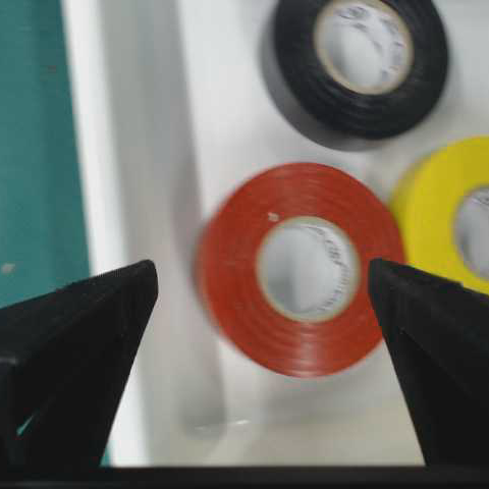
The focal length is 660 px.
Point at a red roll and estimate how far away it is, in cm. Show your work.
Position in the image: (297, 268)
Opposite edges: (269, 367), (325, 165)
Span in the image = √((325 − 269)² + (367 − 165)²) = 210 px
Actual span ≈ 7.2 cm
Distance = focal length × actual span / span in the image = 660 × 7.2 / 210 = 22.6 cm
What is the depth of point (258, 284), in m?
0.222
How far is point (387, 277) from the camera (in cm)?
14.1
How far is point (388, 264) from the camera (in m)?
0.144
